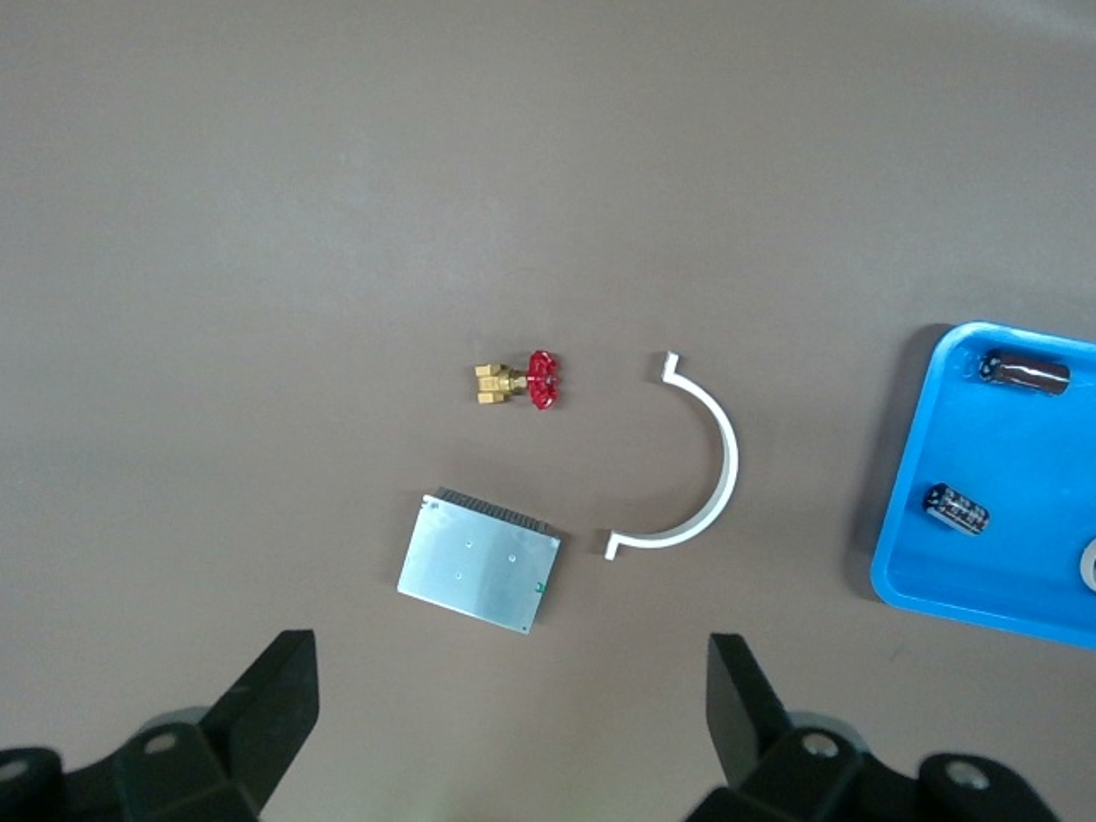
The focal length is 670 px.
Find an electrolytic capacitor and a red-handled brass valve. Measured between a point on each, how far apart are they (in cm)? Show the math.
Electrolytic capacitor: at (946, 504), depth ≈ 58.2 cm
Red-handled brass valve: at (500, 381), depth ≈ 59.4 cm
Gap in the image plane ≈ 40.9 cm
Depth gap = 59.4 - 58.2 = 1.2 cm
Total distance = √(gap in the image plane² + depth gap²) = √(40.9² + 1.2²) = 40.9 cm
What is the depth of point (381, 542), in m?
0.65
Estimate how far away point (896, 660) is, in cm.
63.7
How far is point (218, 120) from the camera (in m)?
0.60
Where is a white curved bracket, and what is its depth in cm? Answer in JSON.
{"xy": [672, 538], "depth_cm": 60.9}
